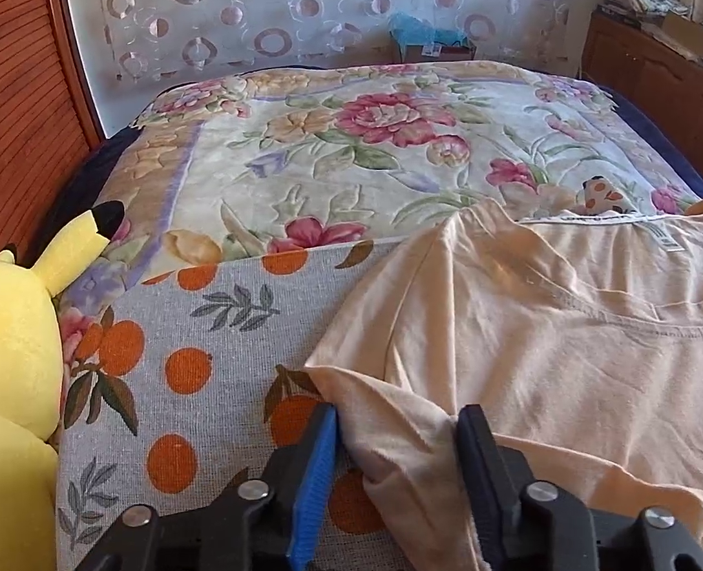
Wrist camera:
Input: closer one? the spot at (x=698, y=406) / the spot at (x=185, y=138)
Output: the spot at (x=698, y=406)
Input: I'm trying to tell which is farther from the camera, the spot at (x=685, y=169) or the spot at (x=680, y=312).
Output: the spot at (x=685, y=169)
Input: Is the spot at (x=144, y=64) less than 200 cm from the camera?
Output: yes
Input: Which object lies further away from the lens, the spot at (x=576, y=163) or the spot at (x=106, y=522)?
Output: the spot at (x=576, y=163)
